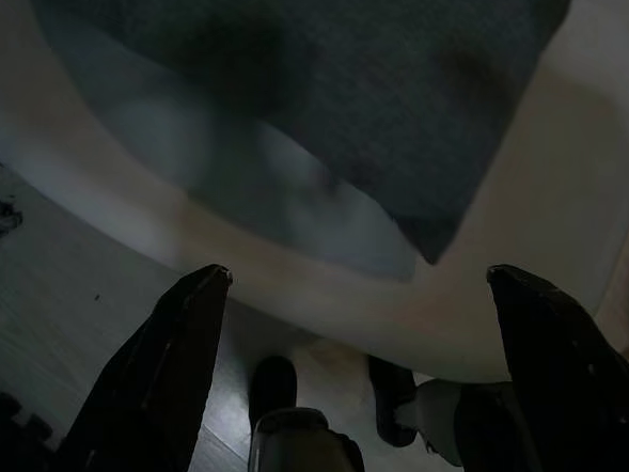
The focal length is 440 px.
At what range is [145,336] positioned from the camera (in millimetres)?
81

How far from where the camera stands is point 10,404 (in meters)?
0.57

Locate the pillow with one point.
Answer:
(334, 97)

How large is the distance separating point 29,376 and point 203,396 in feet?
2.02

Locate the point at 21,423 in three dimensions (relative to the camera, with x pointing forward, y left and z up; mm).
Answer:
(567, 372, -239)

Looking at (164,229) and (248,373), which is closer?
(164,229)

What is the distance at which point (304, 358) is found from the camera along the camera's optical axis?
63.5 centimetres

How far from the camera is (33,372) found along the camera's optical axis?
1.892 feet

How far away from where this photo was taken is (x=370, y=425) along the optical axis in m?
0.63

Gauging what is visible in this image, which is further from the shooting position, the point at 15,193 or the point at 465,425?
the point at 15,193

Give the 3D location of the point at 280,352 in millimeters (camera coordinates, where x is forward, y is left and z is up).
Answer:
(635, 49, -169)

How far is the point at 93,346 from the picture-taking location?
0.59 meters

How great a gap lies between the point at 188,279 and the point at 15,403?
2.042ft

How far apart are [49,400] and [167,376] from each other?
621 millimetres

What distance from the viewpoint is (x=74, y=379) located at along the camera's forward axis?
1.904 ft

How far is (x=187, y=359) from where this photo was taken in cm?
8.3

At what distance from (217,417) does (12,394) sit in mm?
260

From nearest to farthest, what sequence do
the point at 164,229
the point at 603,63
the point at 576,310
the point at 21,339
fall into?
the point at 576,310 < the point at 164,229 < the point at 603,63 < the point at 21,339
